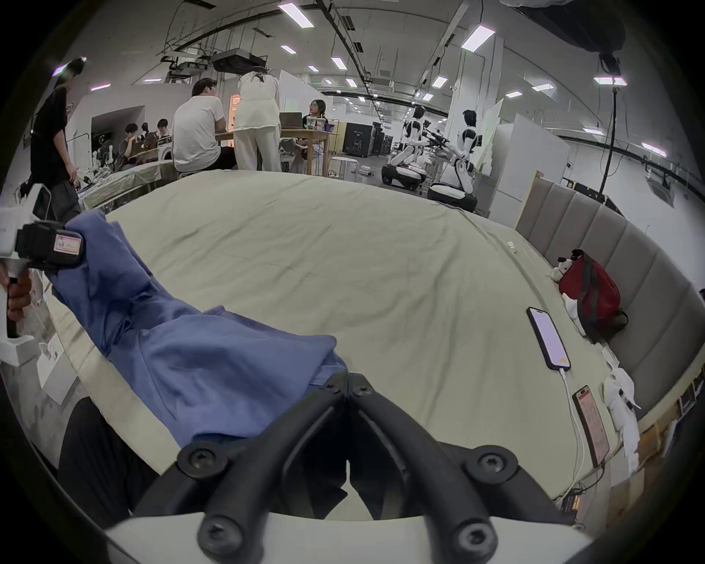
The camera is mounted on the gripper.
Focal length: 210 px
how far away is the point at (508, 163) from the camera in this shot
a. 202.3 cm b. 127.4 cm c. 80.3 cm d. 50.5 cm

a

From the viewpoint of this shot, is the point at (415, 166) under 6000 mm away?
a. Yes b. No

a

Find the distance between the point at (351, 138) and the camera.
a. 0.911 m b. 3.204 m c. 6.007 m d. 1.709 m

c

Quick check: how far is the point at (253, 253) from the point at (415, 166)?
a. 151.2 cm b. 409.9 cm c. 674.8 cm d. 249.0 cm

b

